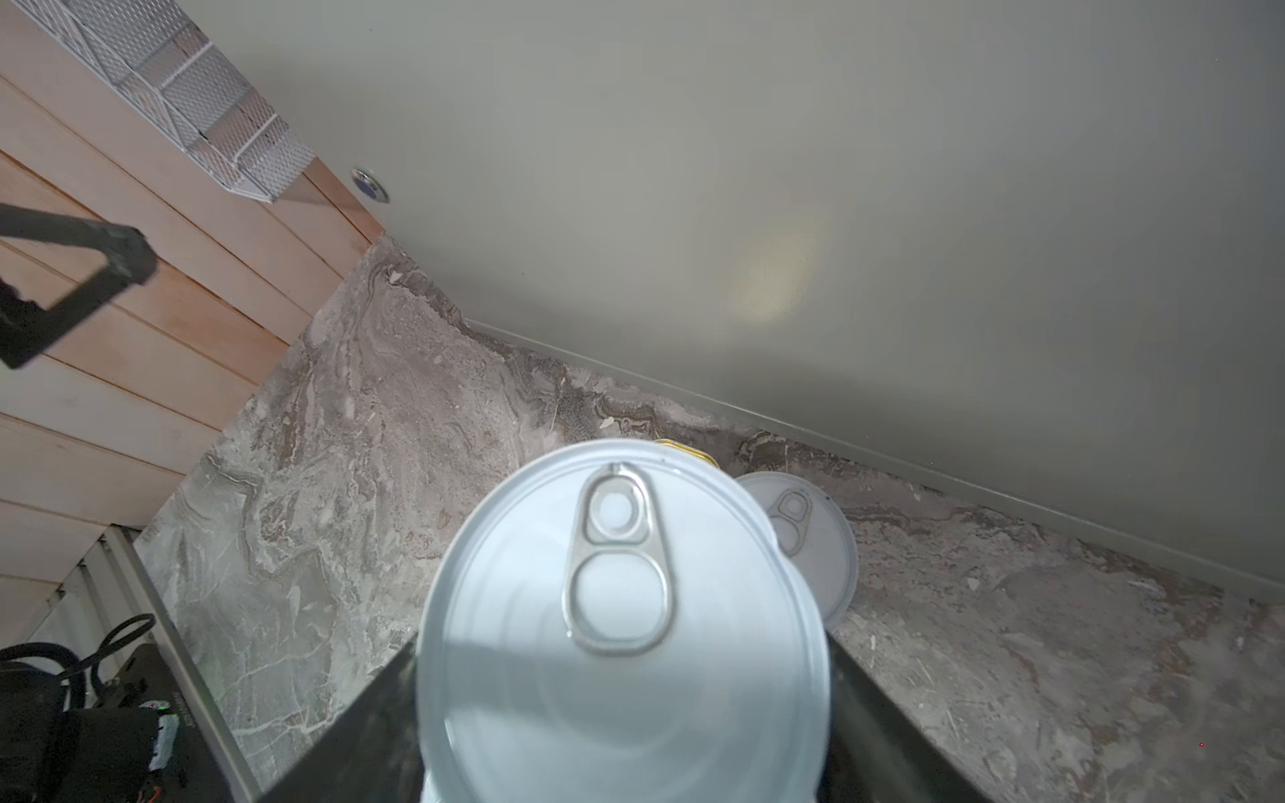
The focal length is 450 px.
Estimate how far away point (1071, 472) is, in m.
0.190
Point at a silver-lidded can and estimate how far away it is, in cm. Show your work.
Pixel: (622, 659)
Opposite edges: (423, 621), (820, 621)
Span in the image = 820 - 423 = 397 px
Actual span ≈ 7.1 cm
Depth = focal length * actual span / span in the image = 450 * 7.1 / 397 = 8.0 cm
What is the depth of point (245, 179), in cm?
46.8
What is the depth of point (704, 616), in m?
0.081
